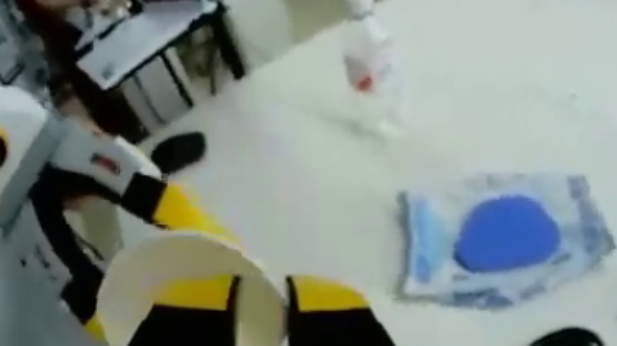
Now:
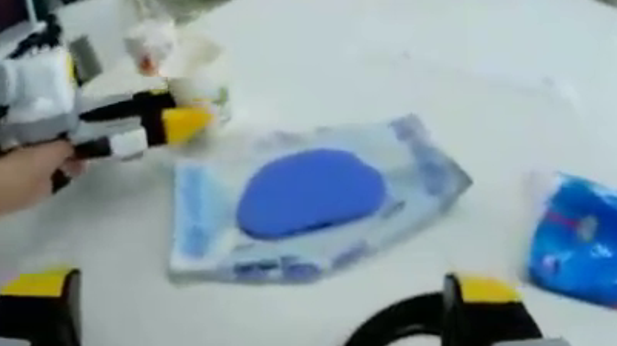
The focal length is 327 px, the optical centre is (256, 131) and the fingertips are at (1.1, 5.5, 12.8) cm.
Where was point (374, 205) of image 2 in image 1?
[550, 253]
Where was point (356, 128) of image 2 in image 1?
[542, 178]
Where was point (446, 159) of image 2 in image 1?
[602, 225]
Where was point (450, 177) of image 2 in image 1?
[602, 240]
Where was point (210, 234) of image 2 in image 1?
[433, 263]
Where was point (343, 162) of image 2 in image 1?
[533, 211]
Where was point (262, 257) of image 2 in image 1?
[474, 287]
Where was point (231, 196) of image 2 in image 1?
[449, 230]
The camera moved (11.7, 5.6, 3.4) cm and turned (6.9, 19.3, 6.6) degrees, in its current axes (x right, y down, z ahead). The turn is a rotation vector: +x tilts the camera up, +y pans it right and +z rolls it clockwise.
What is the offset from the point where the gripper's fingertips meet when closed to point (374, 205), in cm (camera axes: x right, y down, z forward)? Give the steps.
Match in image 1: (550, 253)
Lens distortion: too large to triangulate
Estimated depth ~ 21.1 cm
Right of the camera ~ 8.1 cm
Down from the camera ~ 5.1 cm
From the fingertips = (right, down, depth) - fingertips = (8.1, 5.1, 21.1) - (1.1, 5.5, 12.8) = (7.0, -0.4, 8.3) cm
Would closing now pinch that exact spot? no
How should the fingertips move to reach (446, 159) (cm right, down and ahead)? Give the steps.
Match in image 1: (602, 225)
Lens distortion: too large to triangulate
Estimated depth ~ 20.6 cm
Right of the camera ~ 13.7 cm
Down from the camera ~ 2.0 cm
From the fingertips = (right, down, depth) - fingertips = (13.7, 2.0, 20.6) - (1.1, 5.5, 12.8) = (12.6, -3.5, 7.8) cm
Would closing now pinch that exact spot? no
